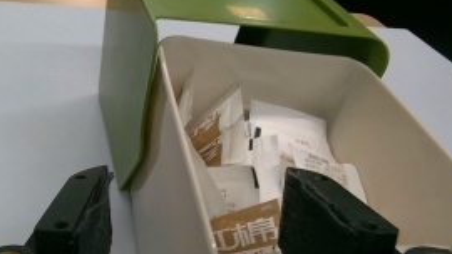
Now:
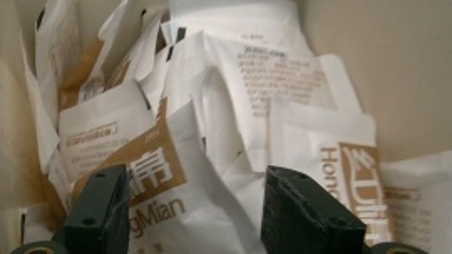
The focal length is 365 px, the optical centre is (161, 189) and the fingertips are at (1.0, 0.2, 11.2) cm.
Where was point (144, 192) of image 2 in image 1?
[254, 243]
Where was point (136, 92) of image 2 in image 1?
[247, 174]
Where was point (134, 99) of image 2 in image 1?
[244, 178]
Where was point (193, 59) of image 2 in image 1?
[270, 153]
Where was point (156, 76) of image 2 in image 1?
[246, 161]
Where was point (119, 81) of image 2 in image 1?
[215, 159]
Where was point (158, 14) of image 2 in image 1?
[241, 113]
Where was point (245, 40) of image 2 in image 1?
[298, 145]
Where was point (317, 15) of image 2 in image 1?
[339, 134]
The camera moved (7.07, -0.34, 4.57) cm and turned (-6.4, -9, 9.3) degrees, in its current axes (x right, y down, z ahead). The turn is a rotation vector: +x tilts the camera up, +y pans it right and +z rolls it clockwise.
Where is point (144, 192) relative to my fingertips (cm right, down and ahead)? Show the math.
Match in image 1: (254, 243)
Lens distortion: small
Without the rotation = (254, 243) rotated by (6.4, 9, -9.3) degrees = (322, 183)
Disparity in x = 322 - 144 = 178 px
Pixels from centre = 322 - 161 = 161 px
Depth = (focal length * move right - pixels from centre * move ahead) / disparity = (365 * 7.07 - 161 * 4.57) / 178 = (2580.55 - 735.77) / 178 = 1844.78 / 178 = 10.4 cm
Right of the camera = (x - centre x) * depth / focal length = (144 - 161) * 10.4 / 365 = -0.5 cm
Down from the camera = (y - centre y) * depth / focal length = (192 - 189) * 10.4 / 365 = 0.1 cm
From the fingertips = (right, down, depth) - fingertips = (-0.5, 0.1, 10.4) - (1.0, 0.2, 11.2) = (-1.5, -0.1, -0.8) cm
Between the fingers? yes
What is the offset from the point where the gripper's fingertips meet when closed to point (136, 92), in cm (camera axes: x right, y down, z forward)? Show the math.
Match in image 1: (247, 174)
Lens distortion: small
Without the rotation = (247, 174) rotated by (6.4, 9, -9.3) degrees = (305, 112)
Disparity in x = 305 - 136 = 169 px
Pixels from centre = 305 - 161 = 144 px
Depth = (focal length * move right - pixels from centre * move ahead) / disparity = (365 * 7.07 - 144 * 4.57) / 169 = (2580.55 - 658.08) / 169 = 1922.47 / 169 = 11.4 cm
Right of the camera = (x - centre x) * depth / focal length = (136 - 161) * 11.4 / 365 = -0.8 cm
Down from the camera = (y - centre y) * depth / focal length = (92 - 189) * 11.4 / 365 = -3.0 cm
From the fingertips = (right, down, depth) - fingertips = (-0.8, -3.0, 11.4) - (1.0, 0.2, 11.2) = (-1.8, -3.2, 0.2) cm
Between the fingers? no
